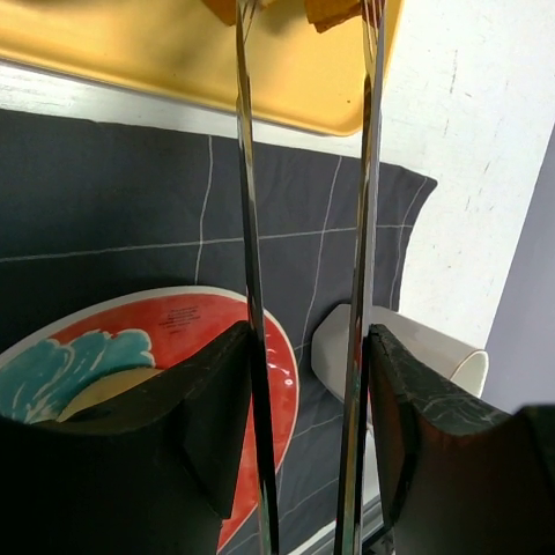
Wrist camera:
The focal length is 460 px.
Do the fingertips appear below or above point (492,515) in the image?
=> above
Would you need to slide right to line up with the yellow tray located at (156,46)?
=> no
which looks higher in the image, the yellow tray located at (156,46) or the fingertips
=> the yellow tray located at (156,46)
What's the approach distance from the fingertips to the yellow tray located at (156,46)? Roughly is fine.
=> 12 cm
